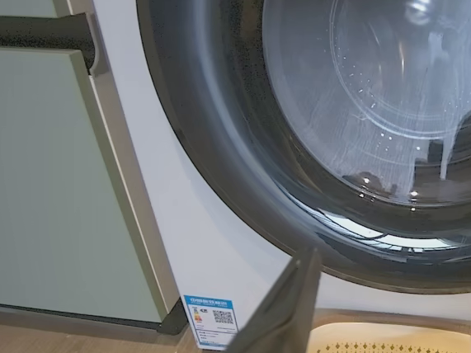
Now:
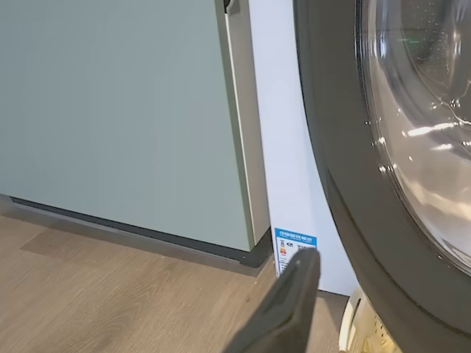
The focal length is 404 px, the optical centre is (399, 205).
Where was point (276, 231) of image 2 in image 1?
[187, 298]
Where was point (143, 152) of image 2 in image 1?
[23, 230]
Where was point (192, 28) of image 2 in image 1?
[53, 93]
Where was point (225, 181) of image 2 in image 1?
[120, 251]
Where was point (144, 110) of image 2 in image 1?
[15, 184]
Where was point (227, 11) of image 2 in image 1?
[91, 73]
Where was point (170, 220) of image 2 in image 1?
[66, 299]
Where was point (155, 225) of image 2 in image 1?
[51, 305]
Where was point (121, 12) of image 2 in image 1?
out of view
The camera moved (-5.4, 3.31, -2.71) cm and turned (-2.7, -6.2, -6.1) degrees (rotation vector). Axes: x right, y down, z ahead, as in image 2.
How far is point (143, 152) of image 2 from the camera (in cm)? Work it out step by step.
Same point in image 1: (23, 230)
Lens distortion: too large to triangulate
Depth ≈ 55.5 cm
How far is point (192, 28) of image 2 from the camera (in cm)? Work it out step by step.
Same point in image 1: (53, 93)
Lens distortion: too large to triangulate
Depth ≈ 43.4 cm
